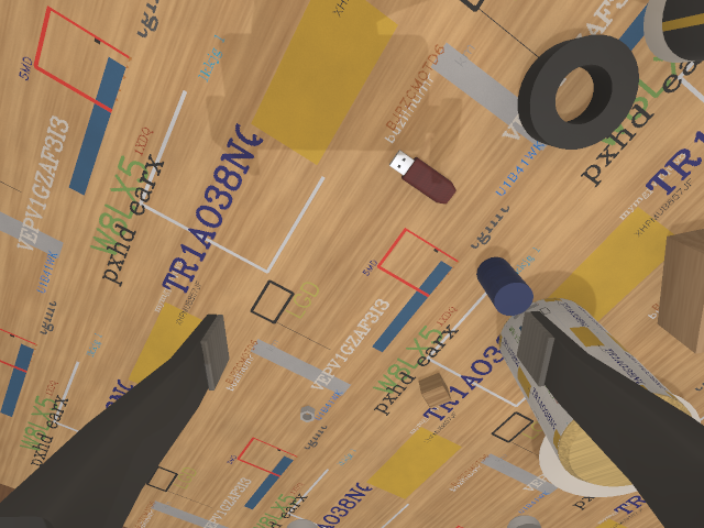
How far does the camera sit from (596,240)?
0.277 m

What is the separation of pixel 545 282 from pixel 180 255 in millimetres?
282

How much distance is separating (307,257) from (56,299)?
210 mm

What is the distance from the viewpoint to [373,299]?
0.301 metres

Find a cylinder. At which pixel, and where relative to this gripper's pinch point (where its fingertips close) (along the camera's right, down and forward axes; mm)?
(504, 286), offset (92, -11, 111)

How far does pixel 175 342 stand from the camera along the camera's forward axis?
321 mm

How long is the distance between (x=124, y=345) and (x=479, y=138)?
32.9cm

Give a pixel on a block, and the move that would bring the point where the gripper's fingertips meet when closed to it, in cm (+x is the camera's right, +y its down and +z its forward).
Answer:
(435, 391), offset (6.2, 8.1, 18.0)

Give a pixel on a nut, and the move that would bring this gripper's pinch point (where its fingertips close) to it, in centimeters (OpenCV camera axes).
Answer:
(305, 411), offset (-5.1, 11.0, 20.7)

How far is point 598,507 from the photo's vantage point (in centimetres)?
40.6

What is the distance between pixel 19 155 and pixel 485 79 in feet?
1.032

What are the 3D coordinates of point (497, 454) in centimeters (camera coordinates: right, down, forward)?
(14.5, 19.0, 37.4)

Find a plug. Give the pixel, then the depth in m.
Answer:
(424,177), 0.250 m

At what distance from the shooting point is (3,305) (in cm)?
30.8

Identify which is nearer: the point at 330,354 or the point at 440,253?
the point at 440,253

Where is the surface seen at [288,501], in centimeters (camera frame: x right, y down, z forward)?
(-6.9, 25.9, 40.9)

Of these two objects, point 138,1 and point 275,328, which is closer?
point 138,1

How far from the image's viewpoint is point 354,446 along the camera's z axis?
0.371m

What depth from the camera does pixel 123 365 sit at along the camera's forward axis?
333 millimetres

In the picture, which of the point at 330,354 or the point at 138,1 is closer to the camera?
the point at 138,1

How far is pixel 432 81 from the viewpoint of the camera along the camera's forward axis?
23.4cm
